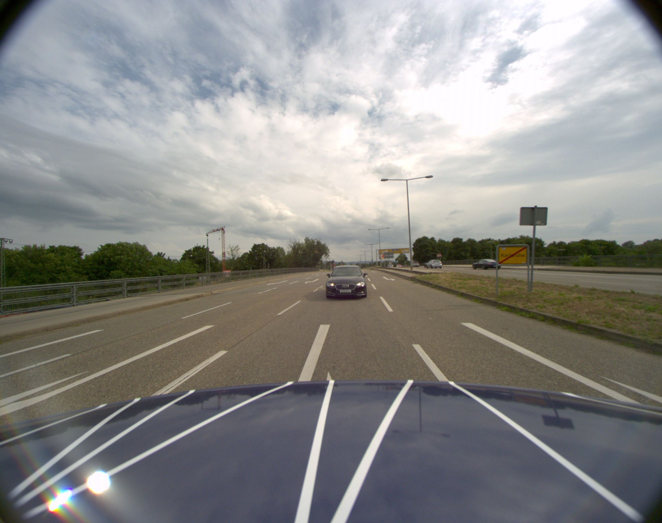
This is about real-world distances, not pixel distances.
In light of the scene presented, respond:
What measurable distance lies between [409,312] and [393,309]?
538mm

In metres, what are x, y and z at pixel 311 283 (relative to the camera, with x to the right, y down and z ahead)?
(-1.72, 1.61, 19.51)

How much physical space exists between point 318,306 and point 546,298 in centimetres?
753

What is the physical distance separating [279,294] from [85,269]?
78294 millimetres

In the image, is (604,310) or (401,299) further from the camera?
(401,299)

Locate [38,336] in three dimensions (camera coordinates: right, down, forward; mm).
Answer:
(-8219, 2027, 6507)

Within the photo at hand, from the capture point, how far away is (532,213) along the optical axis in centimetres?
766

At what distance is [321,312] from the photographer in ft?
26.1

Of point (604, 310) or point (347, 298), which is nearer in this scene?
point (604, 310)

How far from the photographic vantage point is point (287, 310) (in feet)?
27.6

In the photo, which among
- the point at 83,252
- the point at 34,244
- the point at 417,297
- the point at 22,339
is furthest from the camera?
the point at 83,252

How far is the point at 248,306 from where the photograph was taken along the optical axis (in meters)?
9.86

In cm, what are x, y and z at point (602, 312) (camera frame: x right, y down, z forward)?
(642, 114, 552)

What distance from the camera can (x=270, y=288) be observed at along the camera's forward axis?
17123mm

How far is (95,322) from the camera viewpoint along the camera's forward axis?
7919 mm

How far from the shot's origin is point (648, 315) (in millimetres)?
4923

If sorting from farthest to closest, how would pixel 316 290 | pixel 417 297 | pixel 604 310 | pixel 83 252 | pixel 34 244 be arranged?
pixel 83 252 → pixel 34 244 → pixel 316 290 → pixel 417 297 → pixel 604 310

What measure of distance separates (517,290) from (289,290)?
450 inches

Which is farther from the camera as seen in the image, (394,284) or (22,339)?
(394,284)

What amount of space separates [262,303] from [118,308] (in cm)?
615

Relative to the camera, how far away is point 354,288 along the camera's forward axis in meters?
9.86

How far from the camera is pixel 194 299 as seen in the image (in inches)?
498

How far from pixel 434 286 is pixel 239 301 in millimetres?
10150
